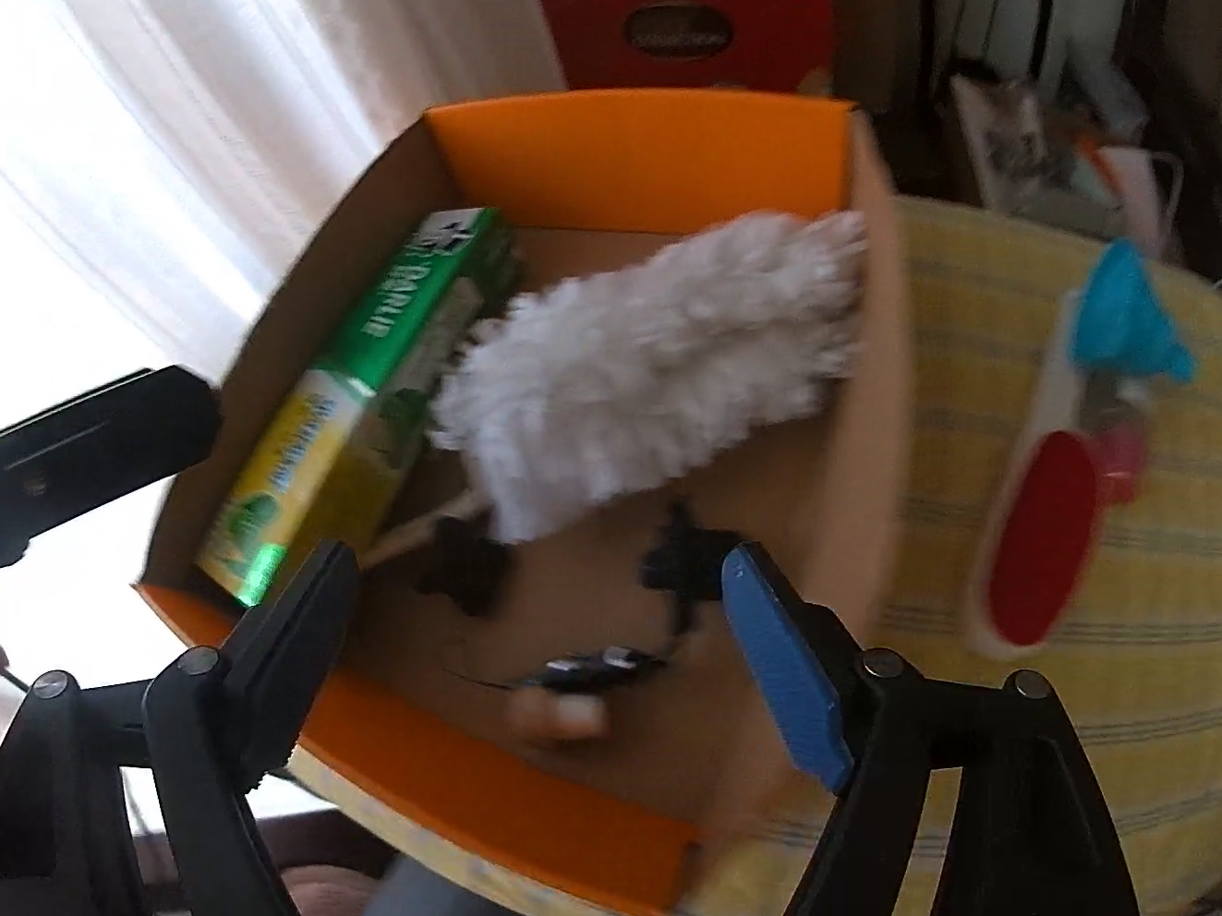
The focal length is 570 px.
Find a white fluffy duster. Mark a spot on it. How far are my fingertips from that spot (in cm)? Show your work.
Where the fingertips would meet: pixel (545, 547), depth ≈ 12.9 cm
White fluffy duster: pixel (647, 371), depth ≈ 21.3 cm
Ahead = object depth − fingertip depth = 21.3 − 12.9 = 8.4 cm
Right of the fingertips ≈ 4.0 cm
Down from the fingertips ≈ -4.4 cm
Straight-line distance = √(ahead² + right² + down²) = √(8.4² + 4.0² + (-4.4)²) = 10.3 cm
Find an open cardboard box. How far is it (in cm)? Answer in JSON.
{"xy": [647, 159], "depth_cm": 27.0}
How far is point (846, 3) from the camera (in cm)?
45.3
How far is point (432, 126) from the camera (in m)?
0.303
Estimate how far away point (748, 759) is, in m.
0.146
